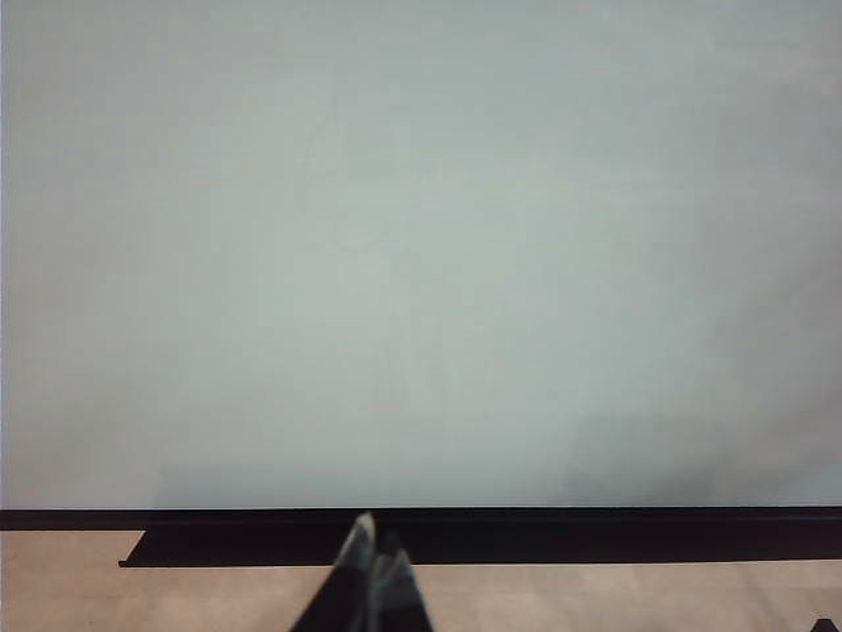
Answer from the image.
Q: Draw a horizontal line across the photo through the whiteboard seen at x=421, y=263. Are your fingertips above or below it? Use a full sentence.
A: In the photo, the fingertips are below the whiteboard seen at x=421, y=263.
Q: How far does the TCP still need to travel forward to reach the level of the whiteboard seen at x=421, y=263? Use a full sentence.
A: For the fingertips to be even with the whiteboard seen at x=421, y=263, the arm must advance 0.314m.
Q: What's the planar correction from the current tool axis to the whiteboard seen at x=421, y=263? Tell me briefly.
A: The gripper should go 0.001m left and 0.088m down.
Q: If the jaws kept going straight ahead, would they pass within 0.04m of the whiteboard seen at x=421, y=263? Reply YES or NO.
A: NO
